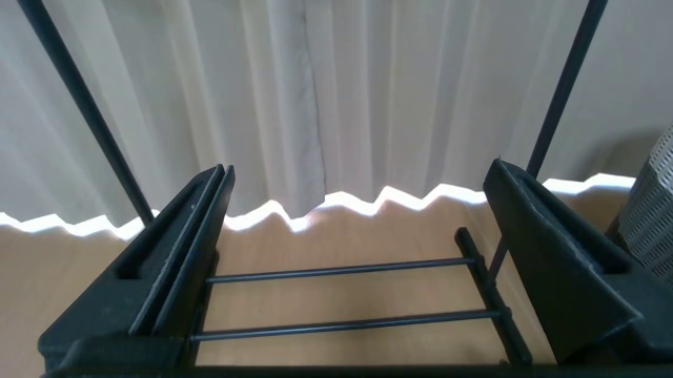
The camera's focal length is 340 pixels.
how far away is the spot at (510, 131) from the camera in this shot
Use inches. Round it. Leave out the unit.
41

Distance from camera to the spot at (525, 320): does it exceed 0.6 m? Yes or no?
yes

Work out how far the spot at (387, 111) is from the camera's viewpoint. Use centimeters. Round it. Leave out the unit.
99

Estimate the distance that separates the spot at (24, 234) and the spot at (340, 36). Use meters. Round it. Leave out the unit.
1.19

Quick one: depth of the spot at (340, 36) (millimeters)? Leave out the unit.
852

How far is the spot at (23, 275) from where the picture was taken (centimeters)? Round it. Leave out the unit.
101

